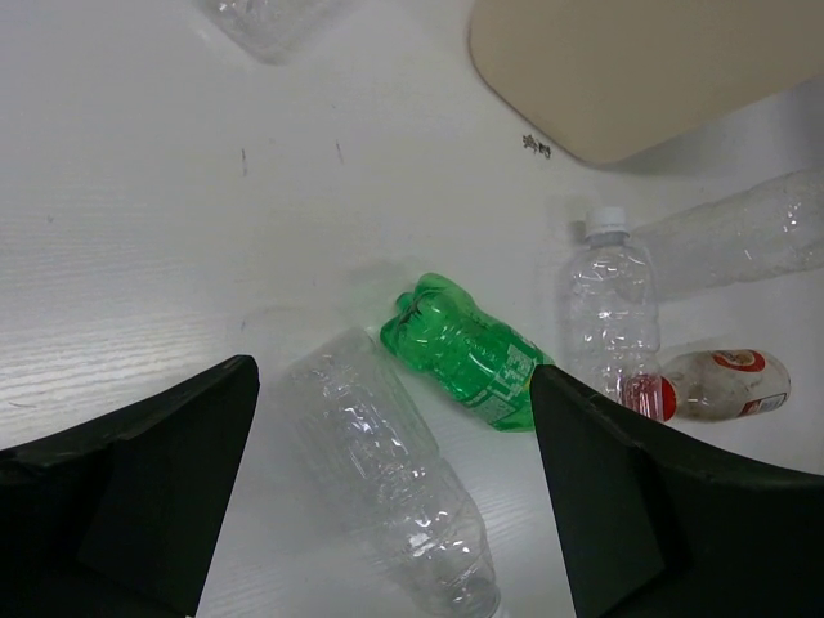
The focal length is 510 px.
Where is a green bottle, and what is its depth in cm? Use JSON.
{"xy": [442, 335], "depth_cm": 30.4}
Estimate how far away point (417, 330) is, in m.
0.304
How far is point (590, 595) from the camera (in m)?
0.098
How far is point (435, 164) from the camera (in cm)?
37.3
